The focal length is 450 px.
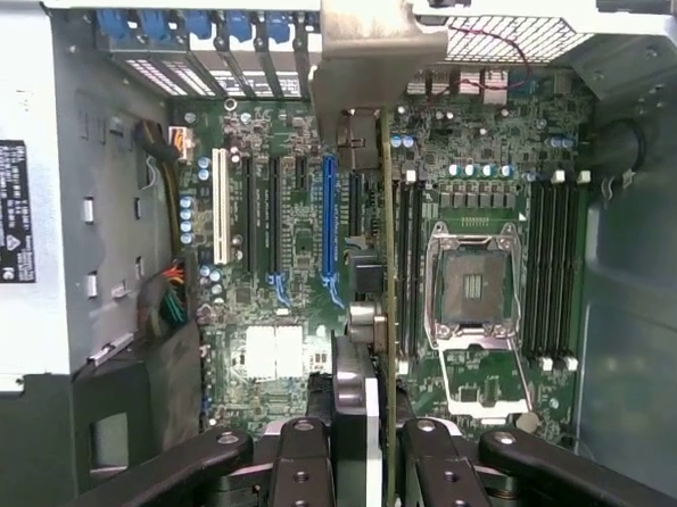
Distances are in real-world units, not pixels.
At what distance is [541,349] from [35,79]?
0.379 m

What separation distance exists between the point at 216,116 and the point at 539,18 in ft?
0.760

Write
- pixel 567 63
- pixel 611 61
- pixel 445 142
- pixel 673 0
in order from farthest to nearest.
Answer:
pixel 445 142
pixel 567 63
pixel 611 61
pixel 673 0

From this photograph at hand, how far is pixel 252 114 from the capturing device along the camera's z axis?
1.121 feet

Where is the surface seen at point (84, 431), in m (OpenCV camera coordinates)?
(-0.124, 0.087, 0.215)

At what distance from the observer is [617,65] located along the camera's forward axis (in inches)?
10.39

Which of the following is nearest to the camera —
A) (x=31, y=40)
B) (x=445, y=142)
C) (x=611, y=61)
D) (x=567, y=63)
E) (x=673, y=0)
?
(x=31, y=40)

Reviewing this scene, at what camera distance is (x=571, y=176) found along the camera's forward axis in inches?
13.55

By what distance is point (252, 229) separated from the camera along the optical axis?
0.347 meters

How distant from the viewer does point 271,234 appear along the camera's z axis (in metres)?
0.350

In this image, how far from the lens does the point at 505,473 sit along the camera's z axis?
94mm

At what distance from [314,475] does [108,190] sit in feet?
0.724

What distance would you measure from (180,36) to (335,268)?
193 mm

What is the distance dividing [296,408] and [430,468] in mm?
297

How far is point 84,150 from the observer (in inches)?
8.73

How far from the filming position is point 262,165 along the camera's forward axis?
34.5 cm

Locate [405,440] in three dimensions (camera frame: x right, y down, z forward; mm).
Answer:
(16, 44, 104)

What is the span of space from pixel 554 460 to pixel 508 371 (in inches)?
11.91

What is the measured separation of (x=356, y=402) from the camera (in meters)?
0.113

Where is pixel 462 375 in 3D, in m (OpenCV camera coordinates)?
(0.102, 0.101, 0.370)

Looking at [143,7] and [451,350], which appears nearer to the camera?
[143,7]

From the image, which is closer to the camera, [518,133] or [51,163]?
[51,163]

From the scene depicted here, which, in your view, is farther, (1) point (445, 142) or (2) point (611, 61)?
(1) point (445, 142)
